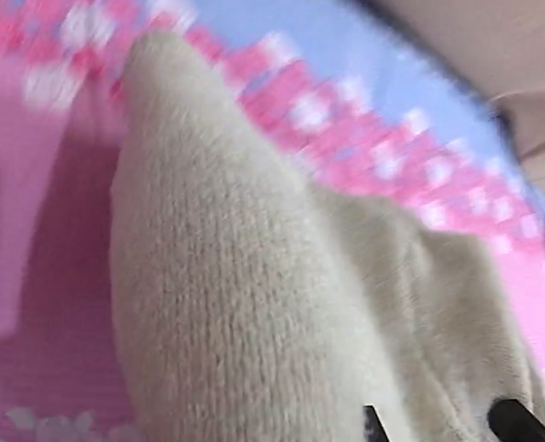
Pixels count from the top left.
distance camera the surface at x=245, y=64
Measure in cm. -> Approximately 36.5 cm.
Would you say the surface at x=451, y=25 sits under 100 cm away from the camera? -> Yes.
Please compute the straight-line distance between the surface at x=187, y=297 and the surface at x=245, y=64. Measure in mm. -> Just about 302 mm.
